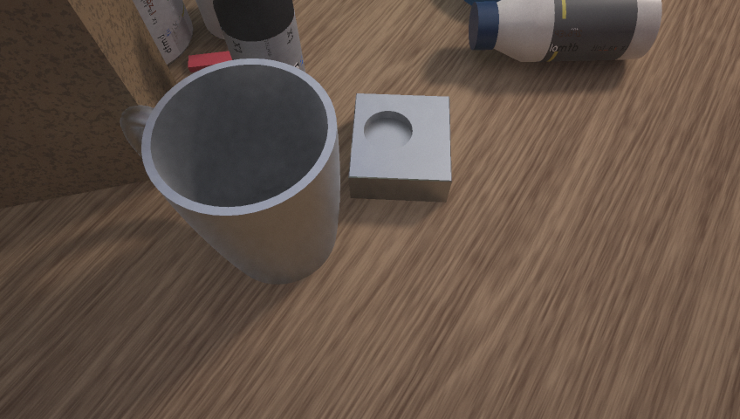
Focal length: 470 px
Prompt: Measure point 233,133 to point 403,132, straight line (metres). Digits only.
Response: 0.10

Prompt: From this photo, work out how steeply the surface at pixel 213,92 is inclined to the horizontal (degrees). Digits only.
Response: 89

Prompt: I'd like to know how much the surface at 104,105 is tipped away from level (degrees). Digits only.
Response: 90

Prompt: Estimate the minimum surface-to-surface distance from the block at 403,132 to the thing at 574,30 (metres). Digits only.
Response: 0.05

